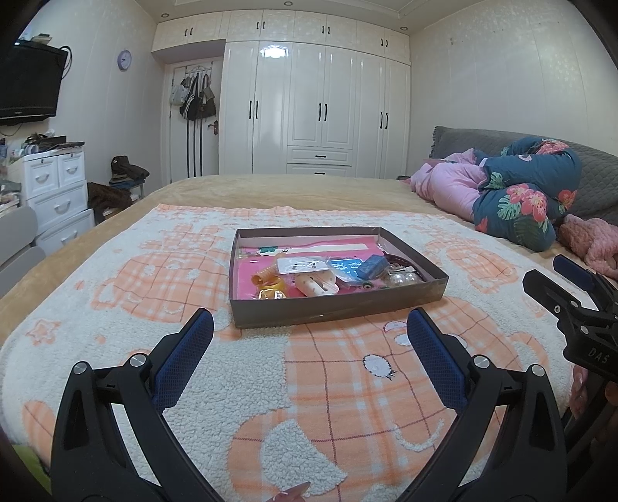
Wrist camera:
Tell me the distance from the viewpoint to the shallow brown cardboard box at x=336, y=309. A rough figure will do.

The camera is 0.27 m from the shallow brown cardboard box at x=336, y=309.

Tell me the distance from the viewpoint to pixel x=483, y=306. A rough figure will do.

The camera is 0.28 m from pixel x=483, y=306.

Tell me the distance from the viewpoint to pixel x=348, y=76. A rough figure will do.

The camera is 2.31 m from pixel x=348, y=76.

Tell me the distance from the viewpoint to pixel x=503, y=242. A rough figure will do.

The camera is 0.58 m from pixel x=503, y=242.

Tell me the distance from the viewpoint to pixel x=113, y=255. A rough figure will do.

The camera is 0.35 m from pixel x=113, y=255.

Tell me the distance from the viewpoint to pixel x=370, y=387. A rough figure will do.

The camera is 0.18 m from pixel x=370, y=387.

